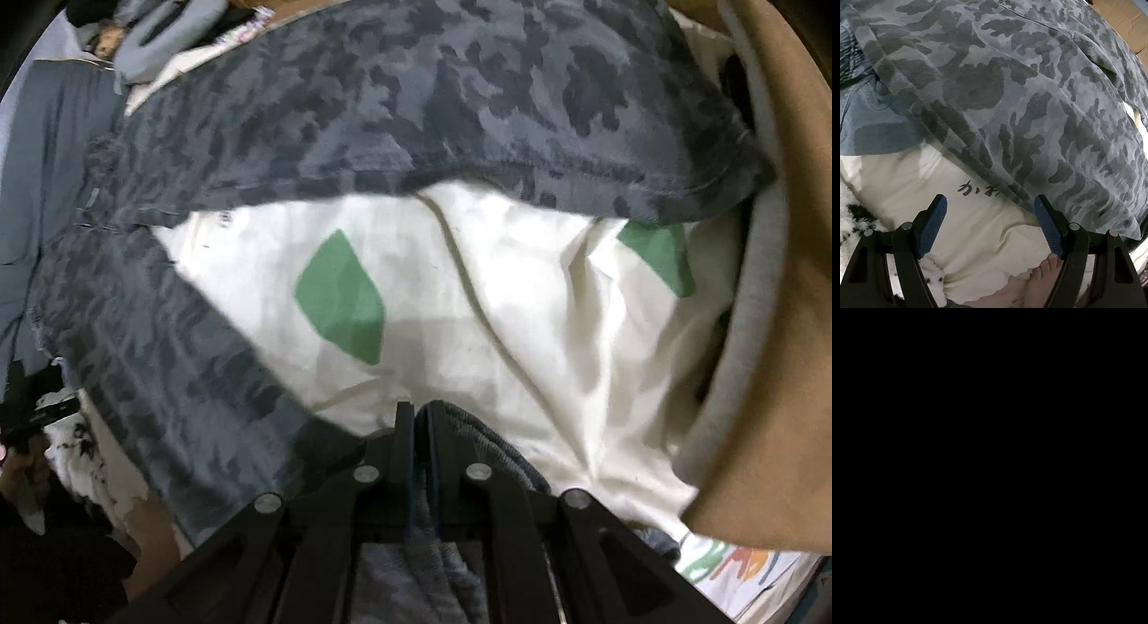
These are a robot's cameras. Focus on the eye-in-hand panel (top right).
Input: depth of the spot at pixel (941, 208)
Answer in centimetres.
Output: Estimated at 9.6 cm.
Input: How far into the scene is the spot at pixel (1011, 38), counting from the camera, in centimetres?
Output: Close to 17.0 cm.
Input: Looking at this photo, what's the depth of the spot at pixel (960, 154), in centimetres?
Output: Approximately 15.5 cm.
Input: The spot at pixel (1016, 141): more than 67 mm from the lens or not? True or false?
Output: true
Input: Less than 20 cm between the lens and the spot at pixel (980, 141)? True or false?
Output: true
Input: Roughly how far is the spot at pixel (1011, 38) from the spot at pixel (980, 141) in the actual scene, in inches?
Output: Roughly 6.7 in.
